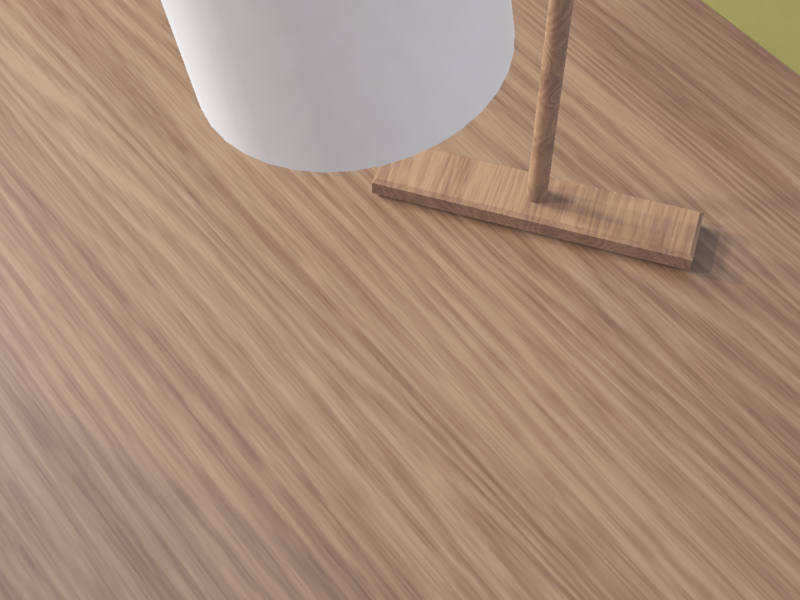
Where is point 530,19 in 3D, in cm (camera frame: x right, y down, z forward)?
(7.2, -15.5, 73.7)

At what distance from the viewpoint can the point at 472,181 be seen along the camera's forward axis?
657mm

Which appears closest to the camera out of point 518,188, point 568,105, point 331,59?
point 331,59

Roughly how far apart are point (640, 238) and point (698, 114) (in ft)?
0.327

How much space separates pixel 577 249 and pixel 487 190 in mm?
53

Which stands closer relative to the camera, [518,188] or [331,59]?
[331,59]

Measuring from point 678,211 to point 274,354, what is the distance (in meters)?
0.207

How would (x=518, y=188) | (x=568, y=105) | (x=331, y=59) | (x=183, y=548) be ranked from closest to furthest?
(x=331, y=59) → (x=183, y=548) → (x=518, y=188) → (x=568, y=105)

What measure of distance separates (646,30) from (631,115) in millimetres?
64

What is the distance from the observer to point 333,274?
0.640 metres

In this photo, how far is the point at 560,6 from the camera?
0.543 m

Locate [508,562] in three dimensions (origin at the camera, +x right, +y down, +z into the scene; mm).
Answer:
(45, 110, 556)

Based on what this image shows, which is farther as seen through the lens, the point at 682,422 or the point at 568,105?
the point at 568,105

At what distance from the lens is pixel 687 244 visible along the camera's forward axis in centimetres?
63.4

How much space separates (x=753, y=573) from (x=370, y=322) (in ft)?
0.668

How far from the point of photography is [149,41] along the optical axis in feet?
2.391

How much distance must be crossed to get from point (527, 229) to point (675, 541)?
17.2cm

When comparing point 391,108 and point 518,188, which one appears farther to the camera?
point 518,188

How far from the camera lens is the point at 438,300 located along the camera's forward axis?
0.631 m

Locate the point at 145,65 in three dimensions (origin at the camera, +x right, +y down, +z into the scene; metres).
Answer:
(-0.137, -0.126, 0.719)

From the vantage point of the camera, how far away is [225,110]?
0.317m

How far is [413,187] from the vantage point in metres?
0.655

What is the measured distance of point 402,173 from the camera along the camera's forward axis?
660 millimetres
